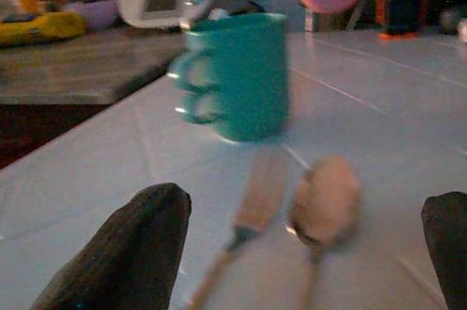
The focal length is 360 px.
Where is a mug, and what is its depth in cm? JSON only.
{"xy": [259, 95], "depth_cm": 27.4}
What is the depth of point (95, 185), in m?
0.276
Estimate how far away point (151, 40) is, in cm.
76.8
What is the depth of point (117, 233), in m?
0.070
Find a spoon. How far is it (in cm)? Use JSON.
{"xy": [326, 203], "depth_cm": 19.8}
